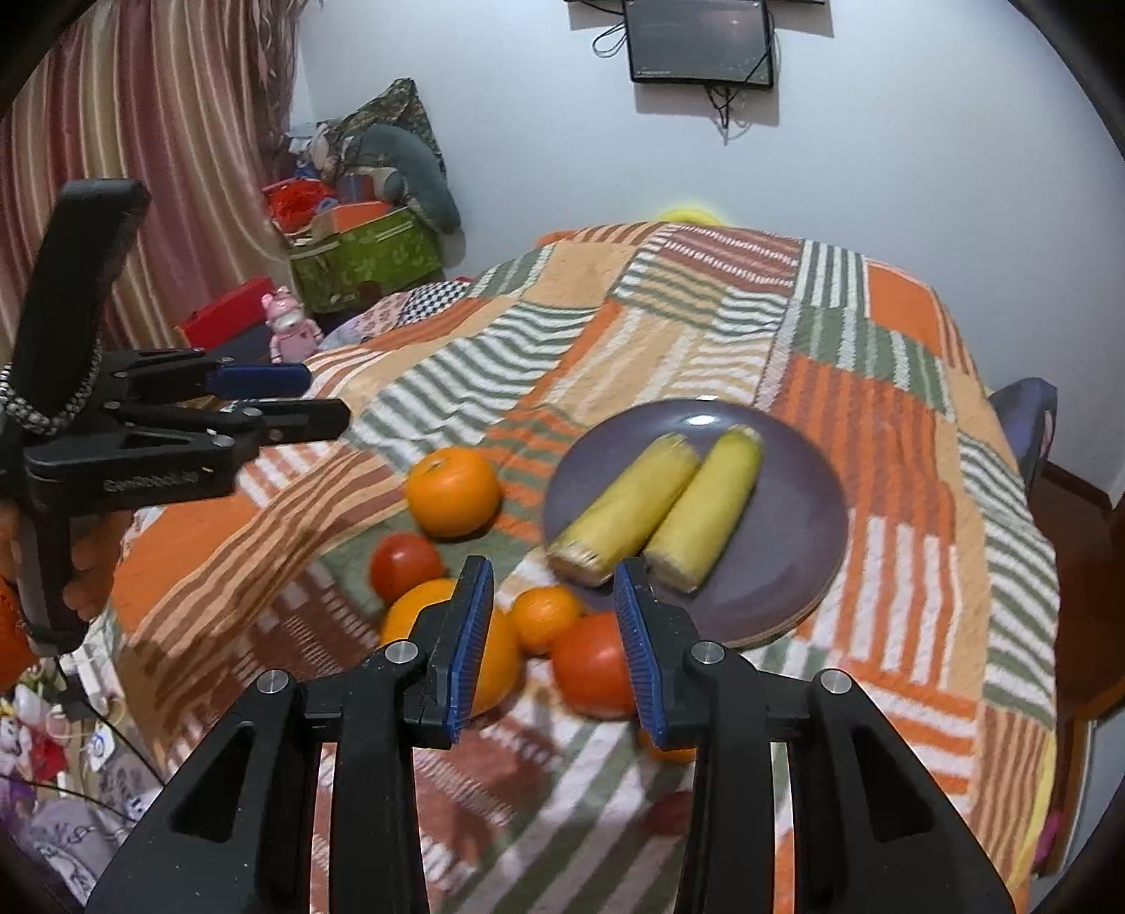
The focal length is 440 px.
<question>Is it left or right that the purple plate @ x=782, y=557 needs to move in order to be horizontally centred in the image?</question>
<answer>Left.</answer>
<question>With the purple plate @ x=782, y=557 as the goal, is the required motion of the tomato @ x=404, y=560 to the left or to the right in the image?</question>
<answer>Right.</answer>
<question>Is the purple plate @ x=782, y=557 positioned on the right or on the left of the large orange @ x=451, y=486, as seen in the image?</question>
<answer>Right.</answer>
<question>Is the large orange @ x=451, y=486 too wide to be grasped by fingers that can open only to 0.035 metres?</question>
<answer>Yes.</answer>
